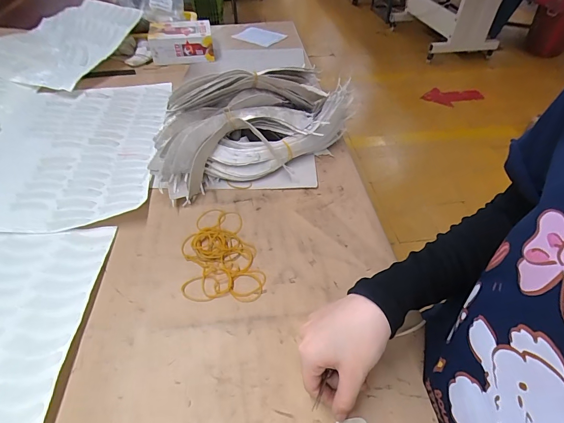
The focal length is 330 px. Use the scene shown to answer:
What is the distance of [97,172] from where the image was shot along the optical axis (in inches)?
21.88

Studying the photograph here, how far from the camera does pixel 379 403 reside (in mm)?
326

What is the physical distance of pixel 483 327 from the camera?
0.829ft

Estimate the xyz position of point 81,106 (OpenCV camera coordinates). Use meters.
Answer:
(-0.431, -0.224, 0.704)

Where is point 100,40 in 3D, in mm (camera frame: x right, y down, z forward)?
(-447, -422, 808)

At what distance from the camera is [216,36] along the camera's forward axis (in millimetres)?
973

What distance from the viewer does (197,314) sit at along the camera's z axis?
38.7 centimetres

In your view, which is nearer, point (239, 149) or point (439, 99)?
point (239, 149)

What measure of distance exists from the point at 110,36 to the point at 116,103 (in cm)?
23.0

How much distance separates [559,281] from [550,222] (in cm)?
3.8

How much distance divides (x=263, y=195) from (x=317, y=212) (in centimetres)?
9.2

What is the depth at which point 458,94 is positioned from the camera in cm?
220.6

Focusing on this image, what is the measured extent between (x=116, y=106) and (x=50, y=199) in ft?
0.95

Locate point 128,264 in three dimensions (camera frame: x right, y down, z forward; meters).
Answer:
(-0.203, 0.070, 0.433)

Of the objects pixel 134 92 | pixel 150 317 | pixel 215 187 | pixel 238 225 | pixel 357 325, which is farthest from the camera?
pixel 134 92

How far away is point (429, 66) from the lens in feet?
8.19

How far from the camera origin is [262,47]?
93.4 centimetres

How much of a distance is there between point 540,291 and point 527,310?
0.052 ft

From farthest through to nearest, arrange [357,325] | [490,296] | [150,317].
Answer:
[150,317] → [357,325] → [490,296]

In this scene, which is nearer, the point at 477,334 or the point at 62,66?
the point at 477,334

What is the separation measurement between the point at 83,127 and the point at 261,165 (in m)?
0.39

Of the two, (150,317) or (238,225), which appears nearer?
(150,317)

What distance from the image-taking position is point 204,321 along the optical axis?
38.0cm
